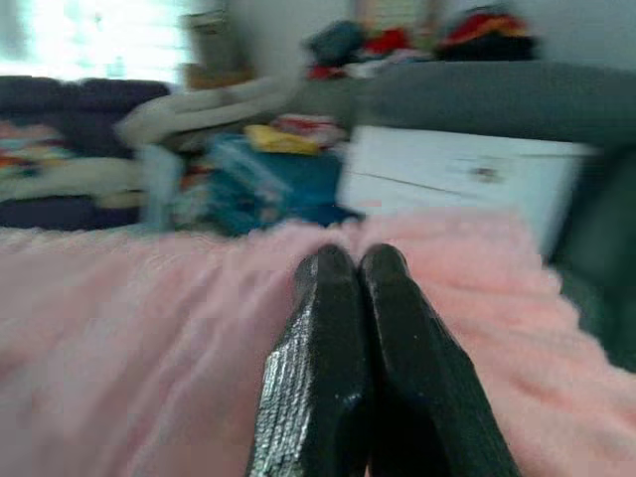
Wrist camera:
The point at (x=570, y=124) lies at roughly 81.2 cm from the camera.
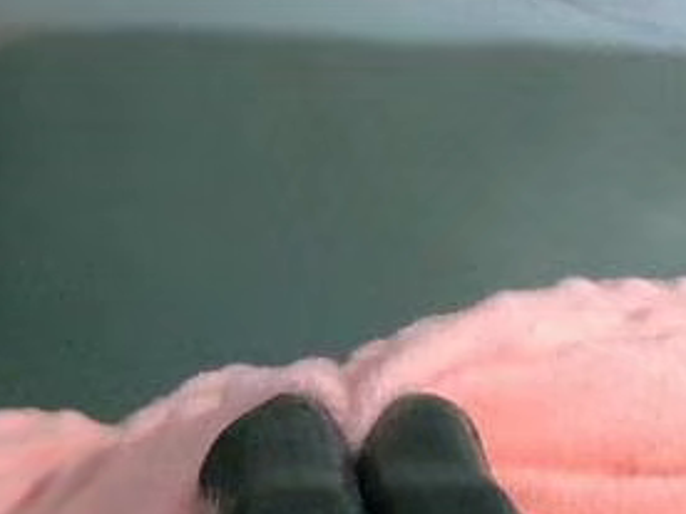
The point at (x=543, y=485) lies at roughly 11.7 cm from the camera.
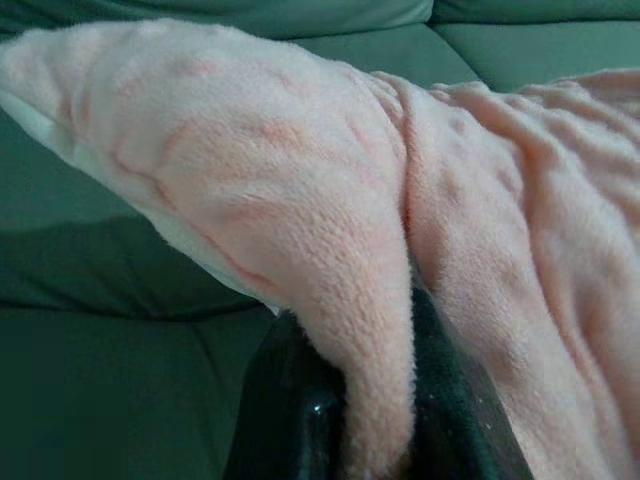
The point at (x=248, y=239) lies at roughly 6.3 cm from the camera.
